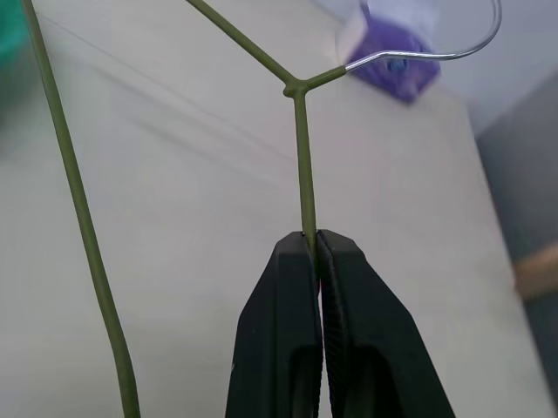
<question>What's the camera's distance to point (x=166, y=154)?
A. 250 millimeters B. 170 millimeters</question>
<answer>A. 250 millimeters</answer>
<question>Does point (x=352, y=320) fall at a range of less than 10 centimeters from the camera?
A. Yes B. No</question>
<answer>A. Yes</answer>
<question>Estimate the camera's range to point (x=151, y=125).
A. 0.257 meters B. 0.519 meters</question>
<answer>A. 0.257 meters</answer>
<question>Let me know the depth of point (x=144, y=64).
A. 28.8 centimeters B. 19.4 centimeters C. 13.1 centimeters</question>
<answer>A. 28.8 centimeters</answer>
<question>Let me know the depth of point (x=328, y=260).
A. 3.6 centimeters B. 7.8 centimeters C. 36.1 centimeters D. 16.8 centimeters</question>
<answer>B. 7.8 centimeters</answer>
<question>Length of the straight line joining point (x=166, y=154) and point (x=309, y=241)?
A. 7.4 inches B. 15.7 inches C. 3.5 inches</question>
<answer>A. 7.4 inches</answer>
